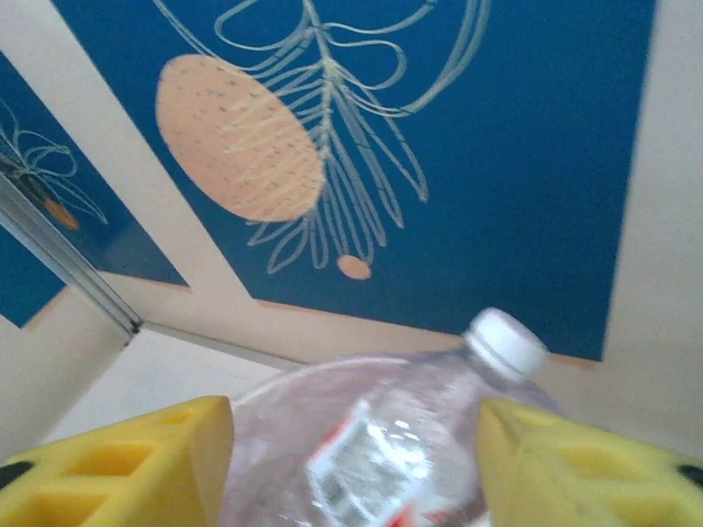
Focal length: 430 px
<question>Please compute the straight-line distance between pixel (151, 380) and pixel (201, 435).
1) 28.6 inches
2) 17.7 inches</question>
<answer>1</answer>
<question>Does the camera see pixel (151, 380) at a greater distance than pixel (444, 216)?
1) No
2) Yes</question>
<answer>2</answer>
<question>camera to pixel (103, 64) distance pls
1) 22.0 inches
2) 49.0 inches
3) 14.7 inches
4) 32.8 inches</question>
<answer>3</answer>
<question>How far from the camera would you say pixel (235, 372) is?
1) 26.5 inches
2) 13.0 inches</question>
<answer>1</answer>
